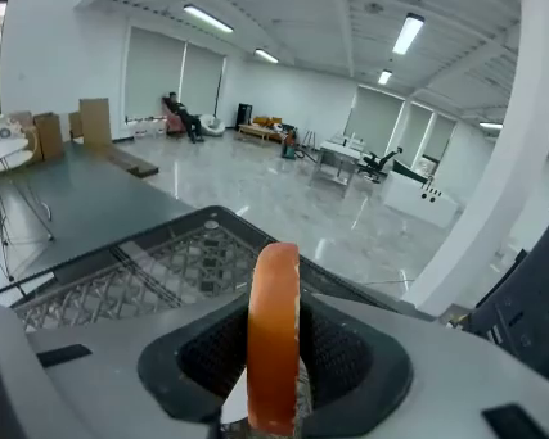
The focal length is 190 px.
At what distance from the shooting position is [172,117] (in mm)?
4104

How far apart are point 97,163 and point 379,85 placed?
7.043m

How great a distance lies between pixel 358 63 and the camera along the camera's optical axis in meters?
3.578

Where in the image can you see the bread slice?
[275,334]

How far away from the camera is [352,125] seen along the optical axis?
5.523 meters

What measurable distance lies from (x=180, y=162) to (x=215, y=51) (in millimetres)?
4026

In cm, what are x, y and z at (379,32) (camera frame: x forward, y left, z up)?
(198.0, -168.2, 289.5)

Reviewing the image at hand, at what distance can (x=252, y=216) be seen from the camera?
2.361 metres

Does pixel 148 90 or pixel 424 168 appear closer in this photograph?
pixel 148 90

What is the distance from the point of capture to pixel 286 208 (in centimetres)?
268.2

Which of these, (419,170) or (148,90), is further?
(419,170)

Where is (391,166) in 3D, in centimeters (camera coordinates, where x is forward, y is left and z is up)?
(543.5, -374.4, 163.9)

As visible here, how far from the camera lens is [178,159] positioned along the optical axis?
129.07 inches

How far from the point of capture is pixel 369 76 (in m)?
4.217

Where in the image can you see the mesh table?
[120, 268]

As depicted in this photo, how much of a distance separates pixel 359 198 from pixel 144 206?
11.600ft

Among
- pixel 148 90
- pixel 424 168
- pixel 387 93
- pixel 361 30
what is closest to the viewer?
pixel 361 30

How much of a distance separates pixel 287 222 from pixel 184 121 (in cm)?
383.6

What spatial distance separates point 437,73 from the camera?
240.9 centimetres
